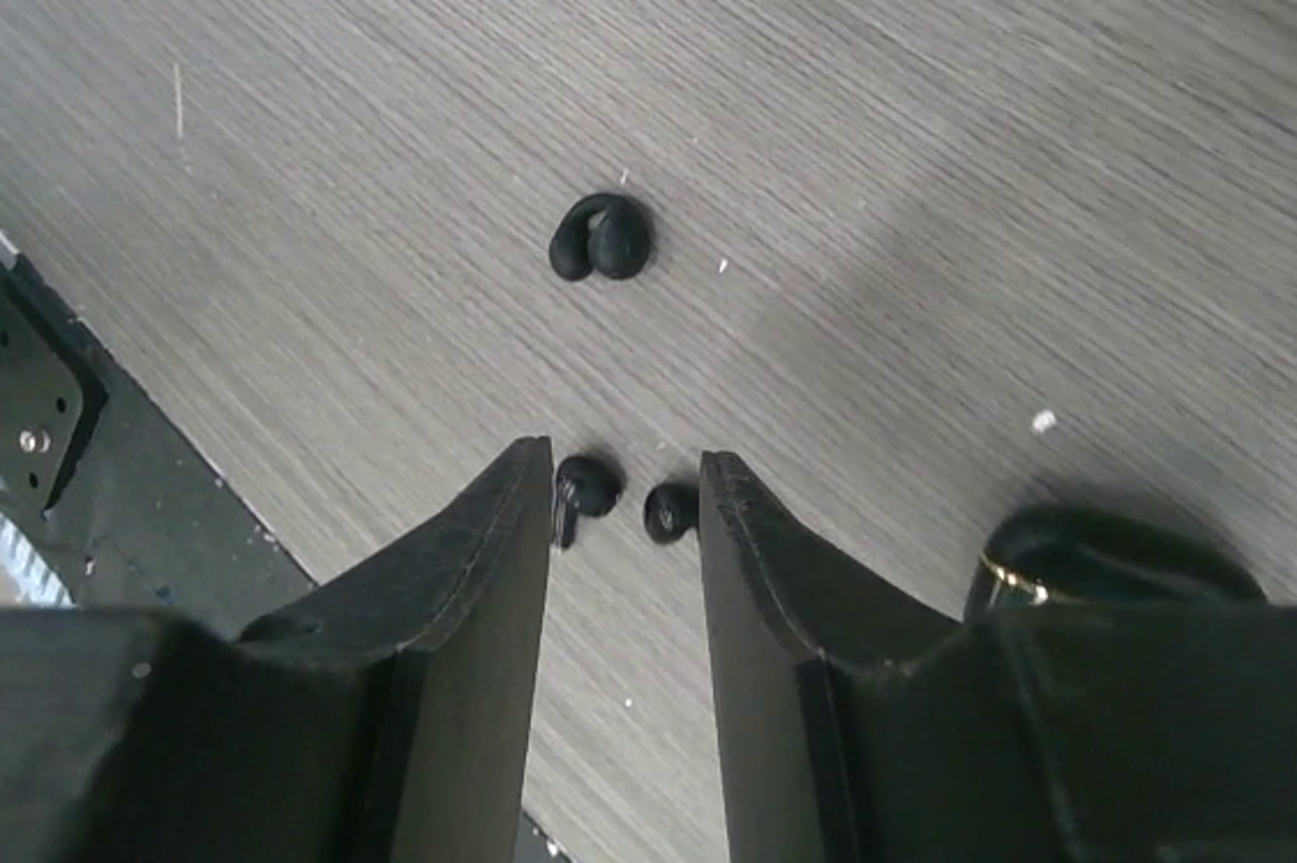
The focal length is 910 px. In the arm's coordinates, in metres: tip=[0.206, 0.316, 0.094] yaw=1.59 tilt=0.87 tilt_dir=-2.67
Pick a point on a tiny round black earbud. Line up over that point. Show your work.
Tiny round black earbud: pixel (672, 501)
Spot straight below the gripper: (776, 406)
Gap right in the picture ~ -0.023 m
Gap up in the picture ~ -0.025 m
Picture right, in the arm's axes = (cos(yaw), sin(yaw)) = (cos(1.59), sin(1.59)) = (-0.019, 1.000)
Picture up, in the arm's axes = (-sin(yaw), cos(yaw)) = (-1.000, -0.019)
Move = gap right * picture right + gap up * picture up = -0.023 * (-0.019, 1.000) + (-0.025) * (-1.000, -0.019) = (0.025, -0.023) m
Target = tip + move = (0.206, 0.316) + (0.025, -0.023) = (0.231, 0.293) m
Distance to move = sqrt(0.025**2 + (-0.023)**2) = 0.034 m
Lined up already (within 0.02 m)? 0.034 >= 0.02, so no
